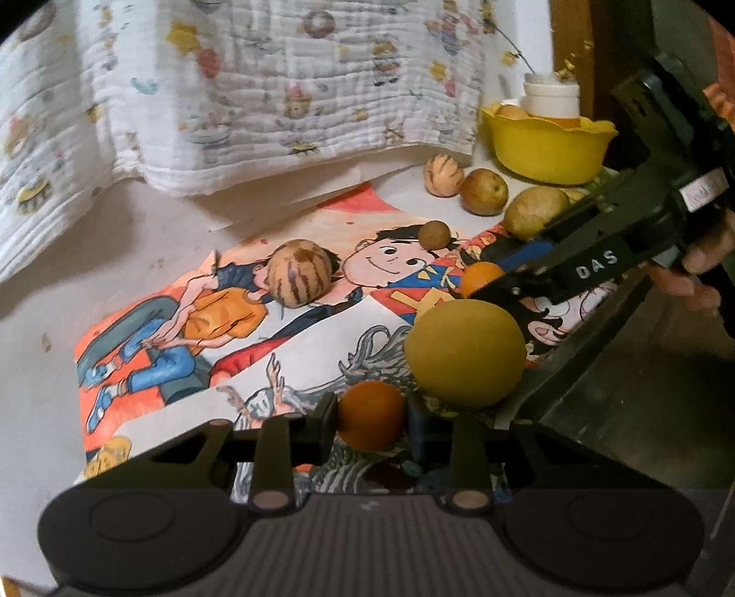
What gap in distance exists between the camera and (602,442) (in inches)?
5.62

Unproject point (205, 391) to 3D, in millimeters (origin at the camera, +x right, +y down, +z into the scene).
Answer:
(-107, 47, 199)

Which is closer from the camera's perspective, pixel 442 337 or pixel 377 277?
pixel 442 337

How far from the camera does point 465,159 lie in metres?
0.464

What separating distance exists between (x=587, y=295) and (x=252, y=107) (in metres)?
0.310

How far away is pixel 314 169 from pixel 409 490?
0.983 ft

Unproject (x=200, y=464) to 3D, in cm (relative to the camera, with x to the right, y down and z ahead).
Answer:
(-4.1, 3.5, 6.9)

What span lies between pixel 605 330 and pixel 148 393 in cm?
31.4

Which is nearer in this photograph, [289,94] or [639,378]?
[639,378]

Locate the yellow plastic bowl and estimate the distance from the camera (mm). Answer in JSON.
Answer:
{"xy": [546, 147], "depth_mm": 359}

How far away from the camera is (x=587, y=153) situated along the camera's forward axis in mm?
346

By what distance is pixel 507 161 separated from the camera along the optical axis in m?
0.429

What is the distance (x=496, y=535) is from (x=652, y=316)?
258mm

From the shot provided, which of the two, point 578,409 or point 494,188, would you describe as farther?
point 494,188

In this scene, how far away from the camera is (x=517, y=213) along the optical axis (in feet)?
0.930

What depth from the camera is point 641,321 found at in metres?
0.201

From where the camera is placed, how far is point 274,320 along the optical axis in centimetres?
25.0

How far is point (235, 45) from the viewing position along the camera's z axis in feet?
0.617
